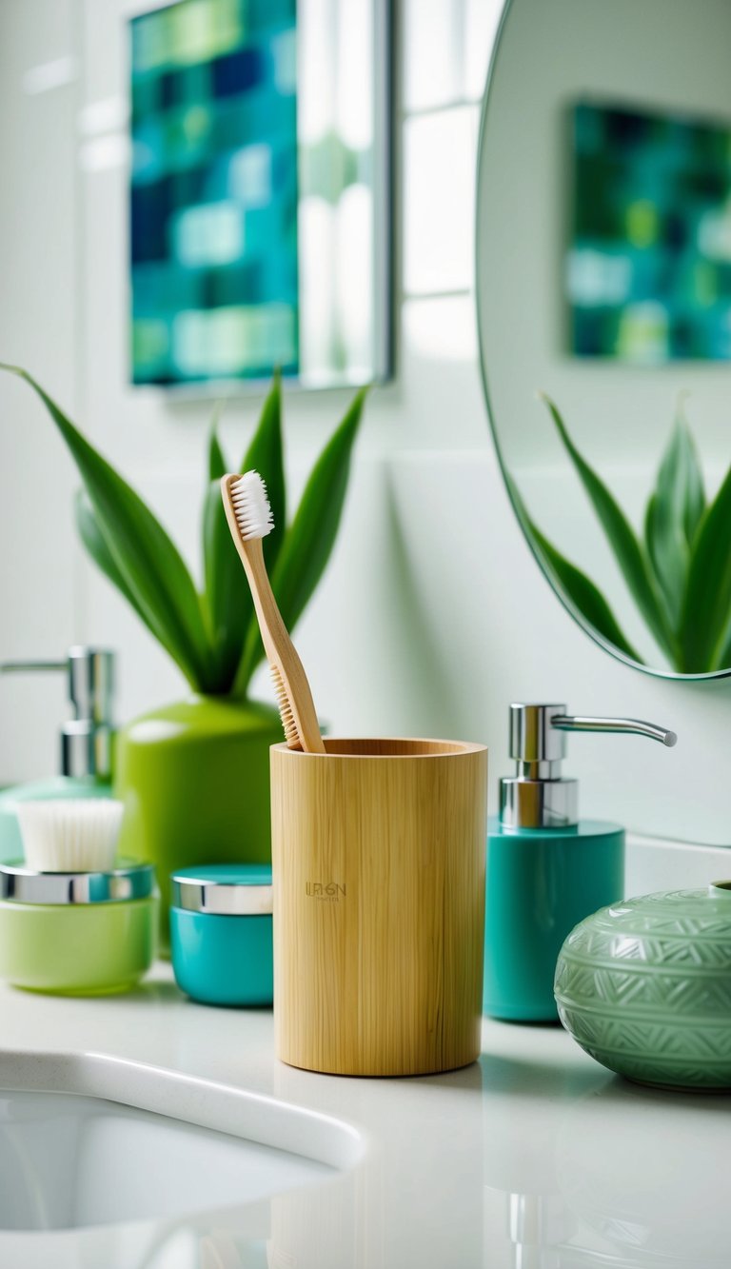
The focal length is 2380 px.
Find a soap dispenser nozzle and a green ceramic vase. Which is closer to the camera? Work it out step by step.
Soap dispenser nozzle: pixel (546, 759), depth ~ 92.9 cm
Green ceramic vase: pixel (196, 787), depth ~ 102.9 cm
Comparison: 92.9 < 102.9
Closer to the camera: soap dispenser nozzle
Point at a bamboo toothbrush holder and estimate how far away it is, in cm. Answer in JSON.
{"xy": [379, 906], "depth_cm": 85.5}
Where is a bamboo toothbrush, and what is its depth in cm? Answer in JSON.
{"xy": [269, 616], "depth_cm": 87.8}
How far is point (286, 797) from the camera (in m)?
0.868
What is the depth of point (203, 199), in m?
1.206
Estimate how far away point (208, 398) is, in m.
1.219
